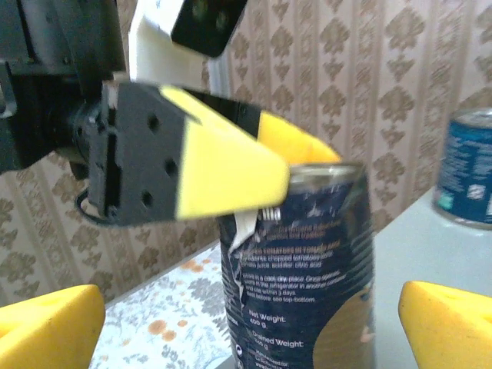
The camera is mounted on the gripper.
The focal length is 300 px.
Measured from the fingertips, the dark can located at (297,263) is 1.1in away.
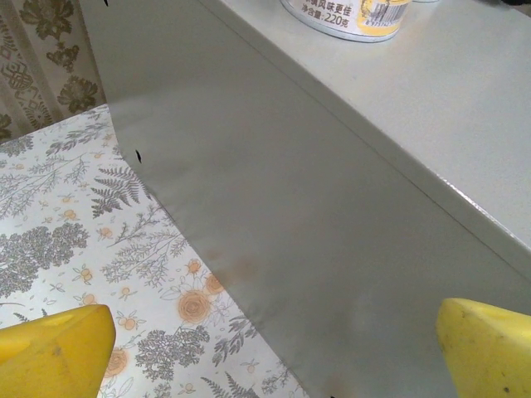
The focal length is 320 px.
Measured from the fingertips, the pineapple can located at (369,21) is 6.0in away.
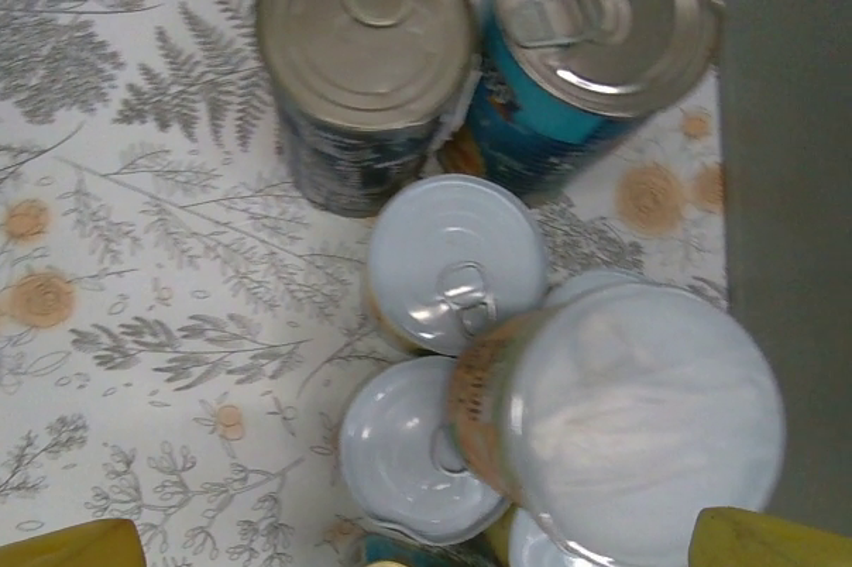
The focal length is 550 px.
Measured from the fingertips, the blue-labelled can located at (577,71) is 6.6in away.
